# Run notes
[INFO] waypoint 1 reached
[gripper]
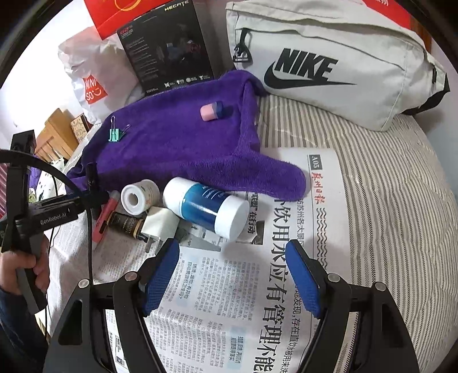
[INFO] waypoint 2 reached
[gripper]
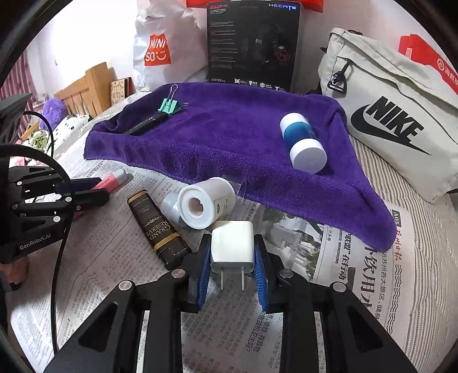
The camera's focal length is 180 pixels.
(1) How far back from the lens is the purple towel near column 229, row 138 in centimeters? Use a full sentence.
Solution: From the look of it, the purple towel near column 229, row 138 is 20.7 cm from the camera.
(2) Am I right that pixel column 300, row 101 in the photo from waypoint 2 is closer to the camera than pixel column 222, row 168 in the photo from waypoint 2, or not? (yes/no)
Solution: no
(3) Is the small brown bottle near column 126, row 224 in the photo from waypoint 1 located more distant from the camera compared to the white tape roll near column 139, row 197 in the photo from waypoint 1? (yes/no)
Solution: yes
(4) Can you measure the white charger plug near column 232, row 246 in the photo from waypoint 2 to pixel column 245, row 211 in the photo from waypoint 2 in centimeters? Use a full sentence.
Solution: Taking depth into account, the white charger plug near column 232, row 246 in the photo from waypoint 2 and pixel column 245, row 211 in the photo from waypoint 2 are 4.8 cm apart.
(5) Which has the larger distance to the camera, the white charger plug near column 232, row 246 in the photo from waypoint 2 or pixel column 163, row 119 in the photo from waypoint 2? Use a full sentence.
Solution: Of the white charger plug near column 232, row 246 in the photo from waypoint 2 and pixel column 163, row 119 in the photo from waypoint 2, the more distant from the viewpoint is pixel column 163, row 119 in the photo from waypoint 2.
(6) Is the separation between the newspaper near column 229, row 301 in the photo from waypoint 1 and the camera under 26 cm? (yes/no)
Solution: yes
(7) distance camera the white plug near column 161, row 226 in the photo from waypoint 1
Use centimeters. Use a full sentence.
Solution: The scene depth at the white plug near column 161, row 226 in the photo from waypoint 1 is 14.6 cm.
